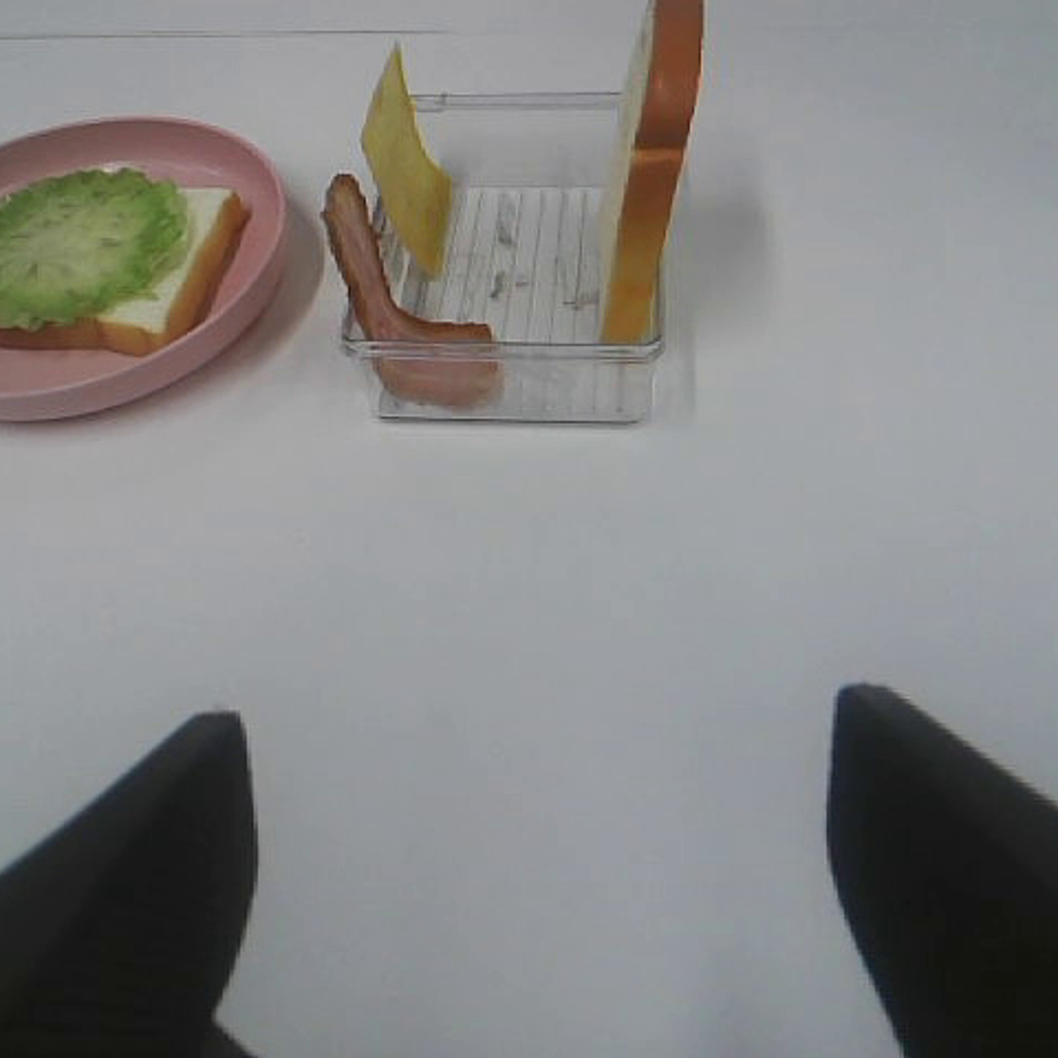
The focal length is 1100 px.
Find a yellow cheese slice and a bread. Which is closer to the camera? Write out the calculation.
Yellow cheese slice: at (417, 188), depth ≈ 53.7 cm
Bread: at (662, 87), depth ≈ 41.0 cm
Depths: 41.0 < 53.7
Answer: bread
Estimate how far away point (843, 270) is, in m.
0.53
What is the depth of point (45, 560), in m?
0.44
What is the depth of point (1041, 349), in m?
0.49
